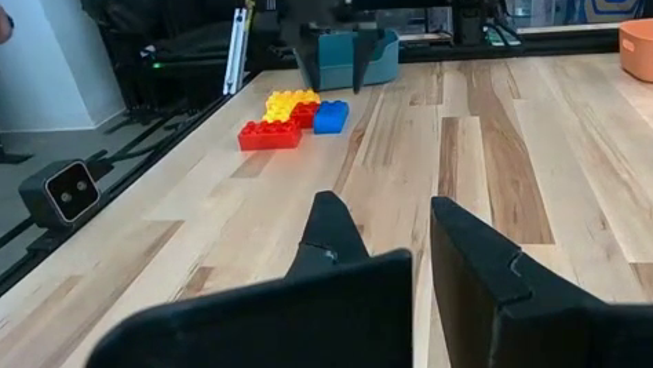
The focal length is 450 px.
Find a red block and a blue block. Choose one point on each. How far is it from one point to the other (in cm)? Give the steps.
Red block: at (265, 135), depth: about 49.7 cm
Blue block: at (332, 115), depth: about 52.6 cm
Gap across the image: about 7.5 cm
Depth gap = 52.6 - 49.7 = 2.9 cm
Straight-line distance = sqrt(gap across the image^2 + depth gap^2) = sqrt(7.5^2 + 2.9^2) = 8.0 cm
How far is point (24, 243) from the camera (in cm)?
185.1
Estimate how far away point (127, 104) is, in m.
3.15
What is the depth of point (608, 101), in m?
0.54
